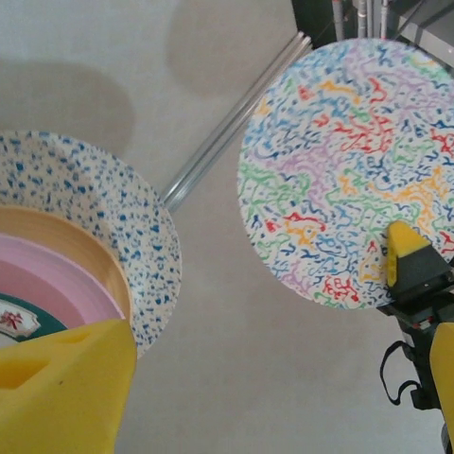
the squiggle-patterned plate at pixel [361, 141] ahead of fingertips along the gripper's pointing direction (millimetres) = 274
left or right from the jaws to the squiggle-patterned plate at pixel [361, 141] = right
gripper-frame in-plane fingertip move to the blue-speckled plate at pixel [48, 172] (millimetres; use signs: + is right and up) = (-213, -49)
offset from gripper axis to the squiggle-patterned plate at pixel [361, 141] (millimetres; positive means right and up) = (71, -30)
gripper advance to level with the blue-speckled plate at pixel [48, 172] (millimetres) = 239
